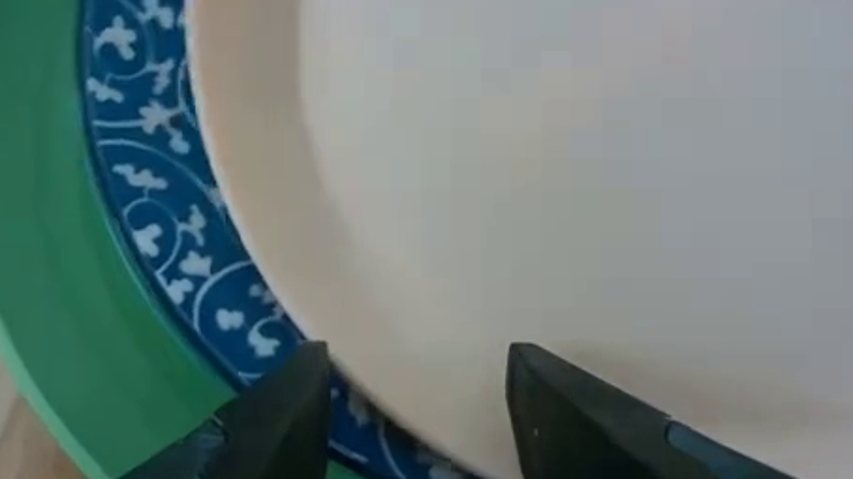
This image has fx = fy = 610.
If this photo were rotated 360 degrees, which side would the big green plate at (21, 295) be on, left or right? left
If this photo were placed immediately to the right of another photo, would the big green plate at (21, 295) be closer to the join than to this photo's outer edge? yes
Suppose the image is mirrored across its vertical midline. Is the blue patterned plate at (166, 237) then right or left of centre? right
